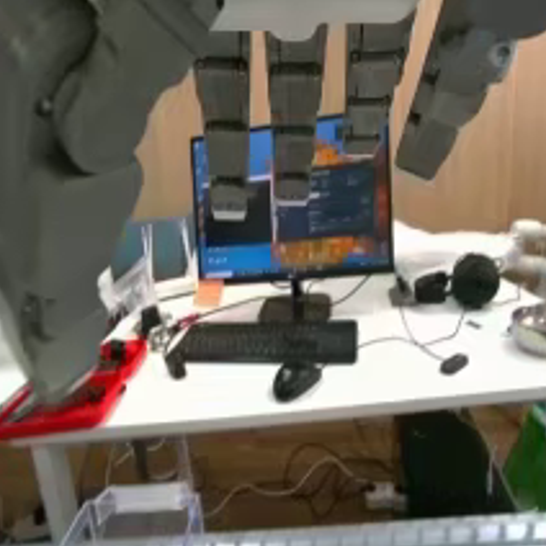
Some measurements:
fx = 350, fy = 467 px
Of the spot at pixel x=415, y=323 and the spot at pixel x=171, y=140, the one nearer the lens is the spot at pixel x=415, y=323.
The depth of the spot at pixel x=518, y=148 minus the depth of the spot at pixel x=359, y=191 comes out to 143.5 centimetres.
The spot at pixel x=477, y=526 sits 32.4 centimetres from the camera.
The spot at pixel x=346, y=307 is at a depth of 99.6 centimetres.
